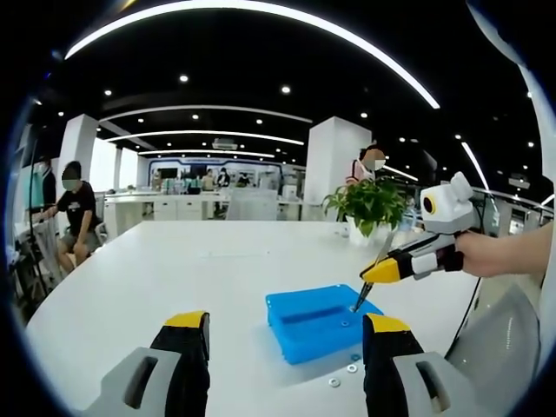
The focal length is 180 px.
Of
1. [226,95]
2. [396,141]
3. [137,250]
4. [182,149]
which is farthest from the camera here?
[182,149]

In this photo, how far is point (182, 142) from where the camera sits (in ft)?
14.84

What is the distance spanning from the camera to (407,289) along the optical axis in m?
0.41

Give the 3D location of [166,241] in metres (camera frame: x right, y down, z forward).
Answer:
(-0.487, 0.063, 0.621)

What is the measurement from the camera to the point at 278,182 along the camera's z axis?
483.9cm

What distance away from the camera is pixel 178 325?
74 mm

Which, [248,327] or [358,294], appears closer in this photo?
[248,327]

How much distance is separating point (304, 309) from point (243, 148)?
16.982 ft

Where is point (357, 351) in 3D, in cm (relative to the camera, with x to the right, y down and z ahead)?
(11.2, 19.9, 22.4)

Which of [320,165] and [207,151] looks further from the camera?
[207,151]

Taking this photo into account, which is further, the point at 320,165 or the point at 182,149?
the point at 182,149

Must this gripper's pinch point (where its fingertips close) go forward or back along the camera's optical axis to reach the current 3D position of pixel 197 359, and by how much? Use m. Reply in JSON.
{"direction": "back", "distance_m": 0.059}

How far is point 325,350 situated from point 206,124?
4.86m

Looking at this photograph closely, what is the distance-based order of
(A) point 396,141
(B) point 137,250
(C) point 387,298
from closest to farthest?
1. (C) point 387,298
2. (B) point 137,250
3. (A) point 396,141

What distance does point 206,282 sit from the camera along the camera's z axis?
1.293 feet

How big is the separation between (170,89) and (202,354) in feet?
12.00

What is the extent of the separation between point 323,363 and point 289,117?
4.07 metres

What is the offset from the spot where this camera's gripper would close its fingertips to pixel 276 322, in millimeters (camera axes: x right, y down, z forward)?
(-18, 79, 118)

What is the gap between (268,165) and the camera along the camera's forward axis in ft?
16.23

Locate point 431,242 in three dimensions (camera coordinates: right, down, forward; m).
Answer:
(0.188, 0.022, 0.183)

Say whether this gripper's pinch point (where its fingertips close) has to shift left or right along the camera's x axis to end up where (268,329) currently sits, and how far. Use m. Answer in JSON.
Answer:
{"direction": "left", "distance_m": 0.034}

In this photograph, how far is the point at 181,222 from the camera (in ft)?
3.05

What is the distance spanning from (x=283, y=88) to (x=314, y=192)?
2.01 meters

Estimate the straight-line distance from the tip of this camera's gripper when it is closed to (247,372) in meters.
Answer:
0.16

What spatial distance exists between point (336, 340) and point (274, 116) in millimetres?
4283

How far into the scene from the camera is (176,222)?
933 mm

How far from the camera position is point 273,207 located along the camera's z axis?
1.86 meters
